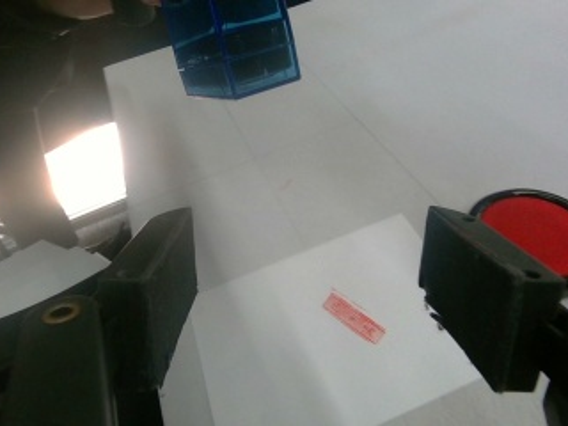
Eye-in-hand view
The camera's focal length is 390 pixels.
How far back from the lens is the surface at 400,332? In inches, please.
8.0 in
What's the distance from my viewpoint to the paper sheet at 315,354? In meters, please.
0.203 m
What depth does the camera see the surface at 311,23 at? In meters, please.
0.448 m
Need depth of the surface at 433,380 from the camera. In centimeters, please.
18.7 cm
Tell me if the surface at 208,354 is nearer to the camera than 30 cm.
Yes
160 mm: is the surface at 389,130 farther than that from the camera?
Yes
